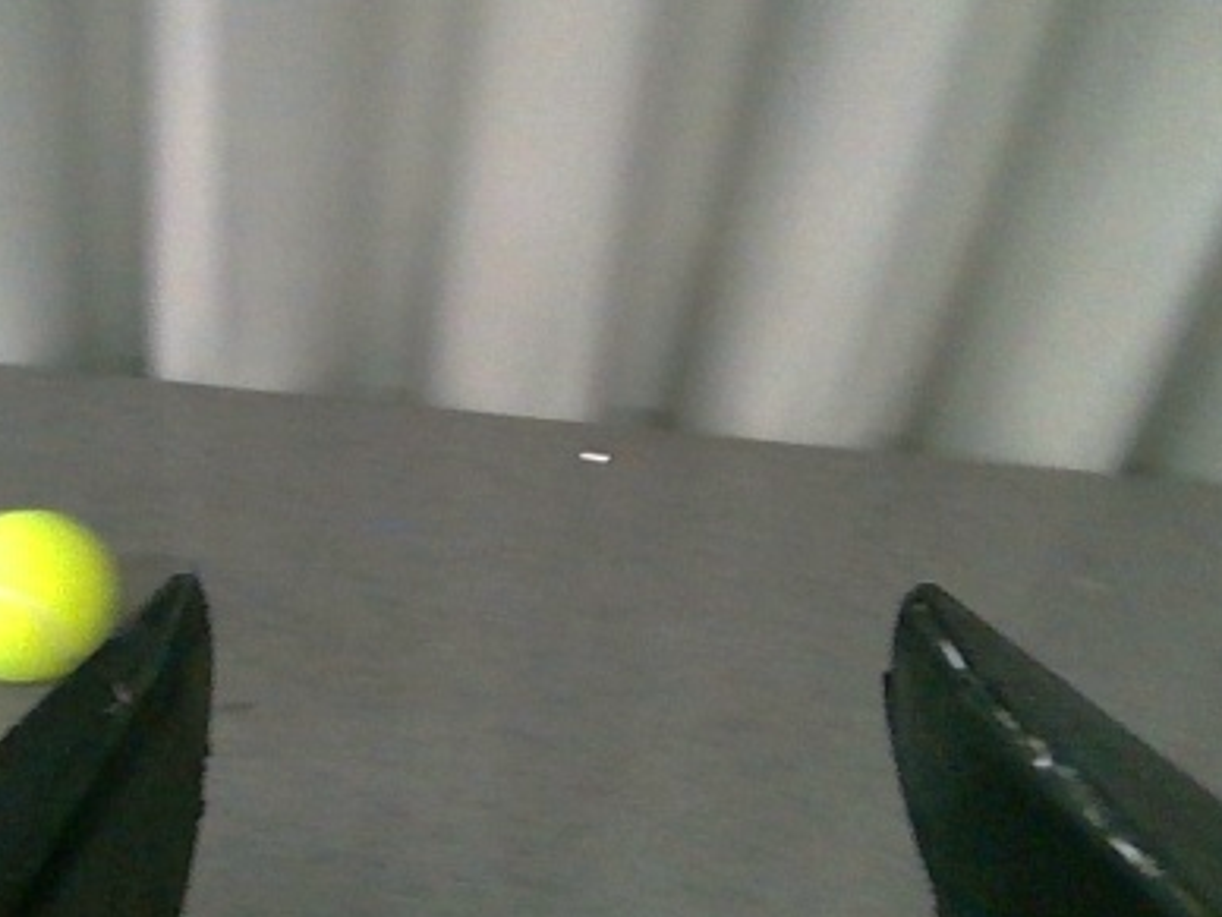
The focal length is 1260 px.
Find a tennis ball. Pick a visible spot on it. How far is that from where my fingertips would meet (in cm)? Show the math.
Where the fingertips would meet: at (531, 615), depth ≈ 10.0 cm
Tennis ball: at (23, 584), depth ≈ 47.5 cm
Ahead = object depth - fingertip depth = 47.5 - 10.0 = 37.5 cm
Right of the fingertips ≈ -16.3 cm
Down from the fingertips ≈ 7.3 cm
Distance = √(ahead² + right² + down²) = √(37.5² + (-16.3)² + 7.3²) = 41.5 cm
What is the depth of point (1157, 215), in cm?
63.7
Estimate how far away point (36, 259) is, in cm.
68.1
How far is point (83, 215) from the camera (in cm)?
68.2
